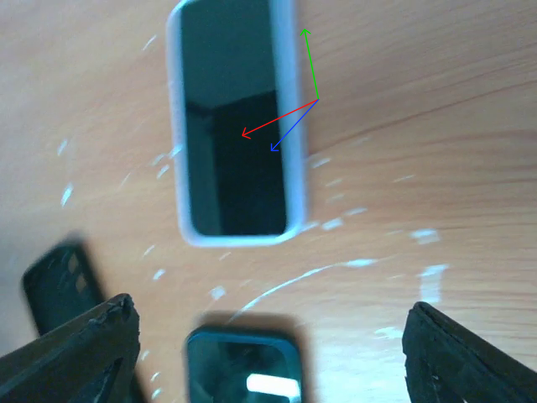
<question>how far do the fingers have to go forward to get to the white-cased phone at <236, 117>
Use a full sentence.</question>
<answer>The approach depth from the fingertips to the white-cased phone at <236, 117> is about 11.5 centimetres.</answer>
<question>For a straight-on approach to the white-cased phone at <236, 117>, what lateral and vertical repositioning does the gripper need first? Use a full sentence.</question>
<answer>The alignment correction needed for the white-cased phone at <236, 117> in the gripper frame is 2.1 centimetres left and 2.8 centimetres up.</answer>
